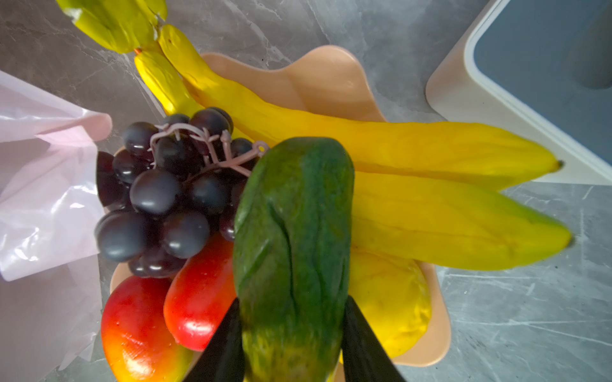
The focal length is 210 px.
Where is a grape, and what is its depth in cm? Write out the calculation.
Position in the image: (156, 192)
Edge pixels: (134, 180), (176, 203)
Size in the image = sqrt((176 - 134)^2 + (203 - 180)^2) = 48 px
True size ≈ 1.9 cm
Depth = focal length * true size / size in the image = 210 * 1.9 / 48 = 8.3 cm
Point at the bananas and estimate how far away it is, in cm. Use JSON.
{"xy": [413, 148], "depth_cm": 10.4}
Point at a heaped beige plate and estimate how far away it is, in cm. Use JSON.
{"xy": [318, 76], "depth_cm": 14.6}
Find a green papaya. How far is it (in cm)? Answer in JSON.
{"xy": [291, 215], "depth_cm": 7.2}
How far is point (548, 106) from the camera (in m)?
0.124
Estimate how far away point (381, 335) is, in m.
0.107
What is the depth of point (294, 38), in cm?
20.4
